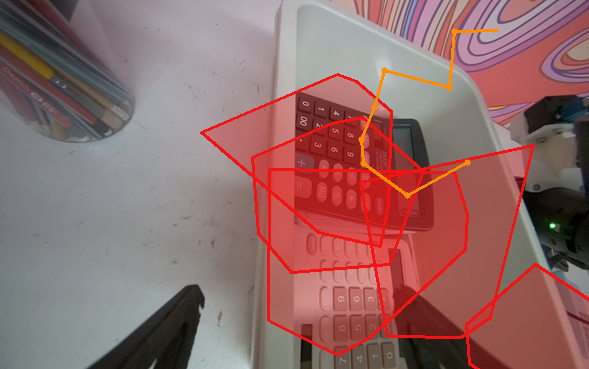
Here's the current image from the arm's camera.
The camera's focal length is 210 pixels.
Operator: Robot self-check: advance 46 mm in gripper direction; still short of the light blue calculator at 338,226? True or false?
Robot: True
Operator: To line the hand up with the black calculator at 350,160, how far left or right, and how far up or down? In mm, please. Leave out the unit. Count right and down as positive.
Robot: (+54, -14)
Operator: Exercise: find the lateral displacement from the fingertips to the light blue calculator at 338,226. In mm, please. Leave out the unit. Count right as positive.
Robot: +43
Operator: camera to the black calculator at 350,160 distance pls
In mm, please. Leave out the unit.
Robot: 202
